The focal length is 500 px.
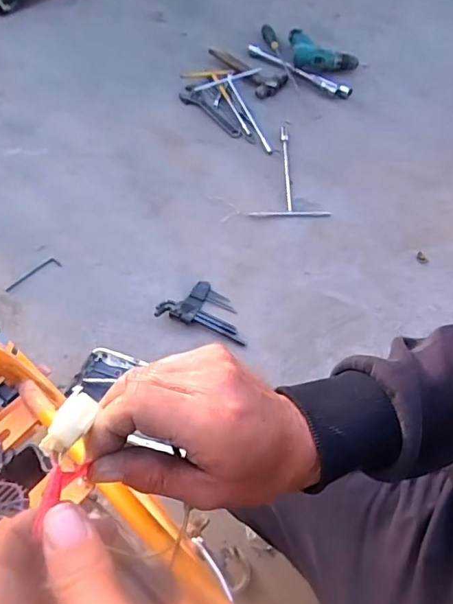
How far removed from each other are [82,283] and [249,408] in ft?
2.796

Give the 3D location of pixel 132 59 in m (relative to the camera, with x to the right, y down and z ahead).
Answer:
(-0.255, -0.667, 1.418)

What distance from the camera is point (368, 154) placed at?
1144 mm

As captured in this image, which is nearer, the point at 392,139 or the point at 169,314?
the point at 169,314

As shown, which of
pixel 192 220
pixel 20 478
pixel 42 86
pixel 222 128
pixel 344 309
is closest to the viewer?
pixel 20 478

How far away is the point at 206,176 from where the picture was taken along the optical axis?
1.179 m

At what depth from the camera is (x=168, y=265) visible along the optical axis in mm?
1053

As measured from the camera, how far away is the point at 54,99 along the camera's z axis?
4.452 ft

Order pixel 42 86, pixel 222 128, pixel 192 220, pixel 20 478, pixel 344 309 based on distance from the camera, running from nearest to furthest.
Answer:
pixel 20 478 < pixel 344 309 < pixel 192 220 < pixel 222 128 < pixel 42 86

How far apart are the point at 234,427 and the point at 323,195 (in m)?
0.942

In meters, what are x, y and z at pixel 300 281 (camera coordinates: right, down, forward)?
(0.150, -0.040, 1.007)

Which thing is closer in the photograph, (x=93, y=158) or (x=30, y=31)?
(x=93, y=158)

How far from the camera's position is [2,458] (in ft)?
1.102

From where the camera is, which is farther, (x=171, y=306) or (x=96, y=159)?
(x=96, y=159)

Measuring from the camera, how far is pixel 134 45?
1461mm

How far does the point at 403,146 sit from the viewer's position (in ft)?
3.843

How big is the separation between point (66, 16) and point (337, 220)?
1085mm

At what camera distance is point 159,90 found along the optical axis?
4.377 feet

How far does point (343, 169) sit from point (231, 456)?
1000 millimetres

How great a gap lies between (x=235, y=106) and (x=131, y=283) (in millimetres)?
563

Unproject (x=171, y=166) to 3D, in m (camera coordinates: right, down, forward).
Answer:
(-0.126, -0.313, 1.184)

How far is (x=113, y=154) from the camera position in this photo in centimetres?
121.5

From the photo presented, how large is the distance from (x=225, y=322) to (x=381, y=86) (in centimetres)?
84.1
